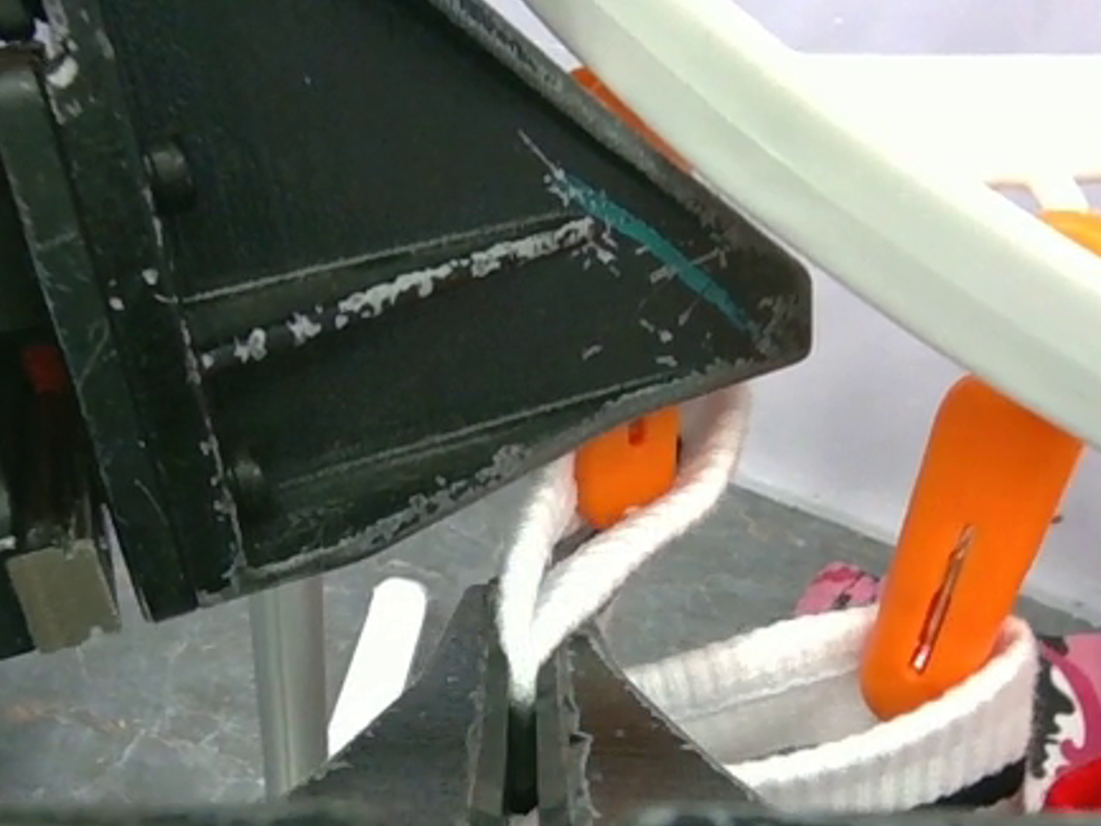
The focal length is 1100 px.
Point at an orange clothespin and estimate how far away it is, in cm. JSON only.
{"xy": [998, 466], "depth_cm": 12.5}
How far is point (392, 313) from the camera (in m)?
0.111
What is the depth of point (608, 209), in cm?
12.0
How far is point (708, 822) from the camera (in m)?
0.033
